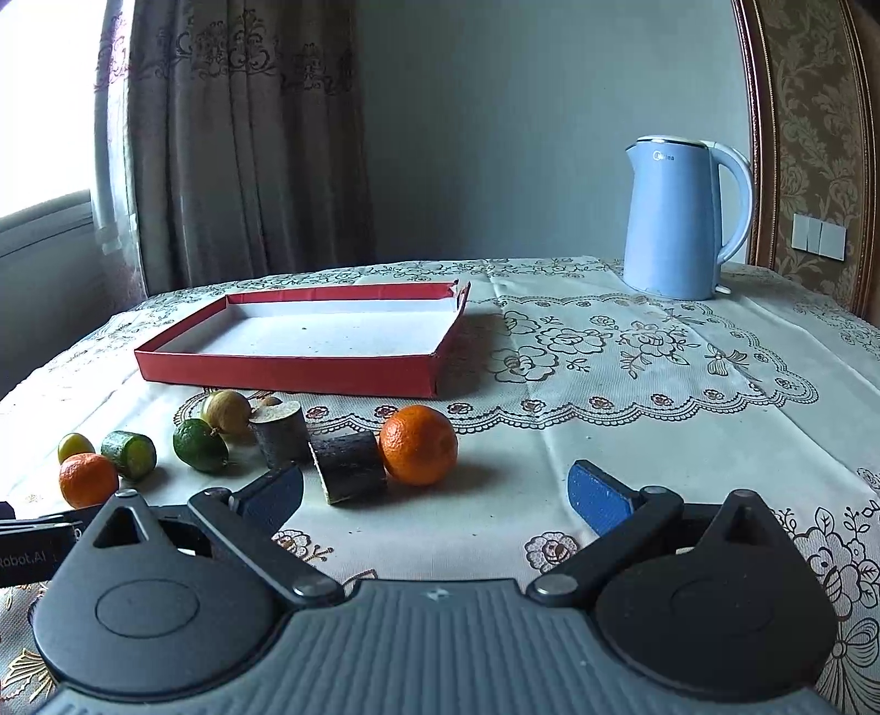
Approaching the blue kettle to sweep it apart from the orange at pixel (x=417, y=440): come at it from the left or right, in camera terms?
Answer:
left
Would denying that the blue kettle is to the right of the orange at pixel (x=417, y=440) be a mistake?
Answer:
yes
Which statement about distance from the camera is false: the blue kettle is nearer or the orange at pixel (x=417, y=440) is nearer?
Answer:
the blue kettle is nearer
